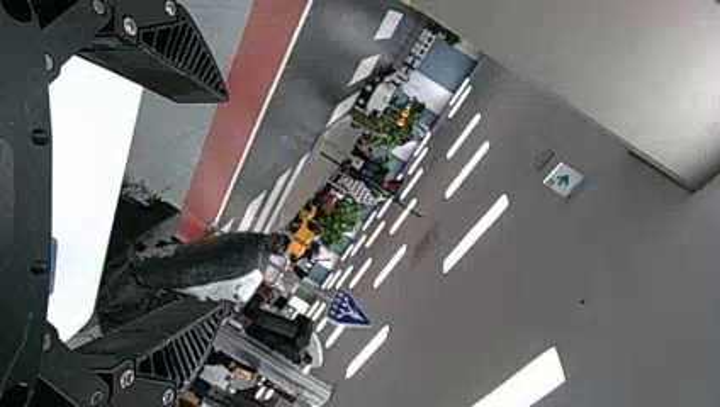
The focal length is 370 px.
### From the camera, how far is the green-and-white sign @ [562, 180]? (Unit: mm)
Roughly 3038 mm.

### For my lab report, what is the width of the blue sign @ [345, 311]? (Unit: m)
0.350 m or so.

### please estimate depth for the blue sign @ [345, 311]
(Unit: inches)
I'd say 150.6 in.

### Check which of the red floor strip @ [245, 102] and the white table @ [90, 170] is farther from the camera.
The red floor strip sits farther back.

